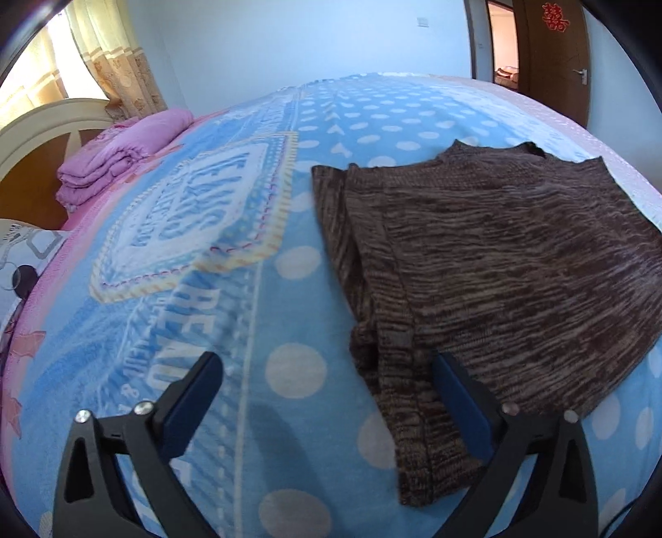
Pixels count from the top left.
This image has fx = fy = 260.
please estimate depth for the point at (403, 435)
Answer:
8.6 centimetres.
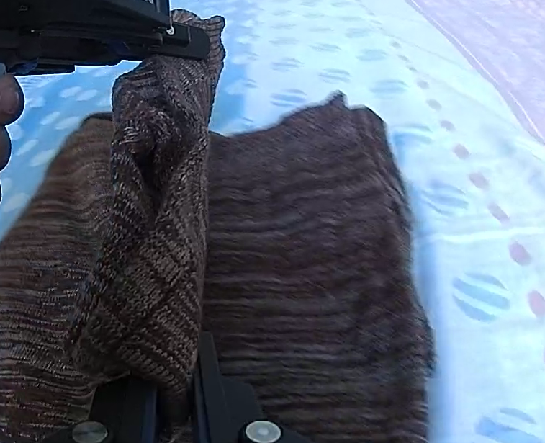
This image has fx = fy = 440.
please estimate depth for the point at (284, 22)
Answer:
51.2 centimetres.
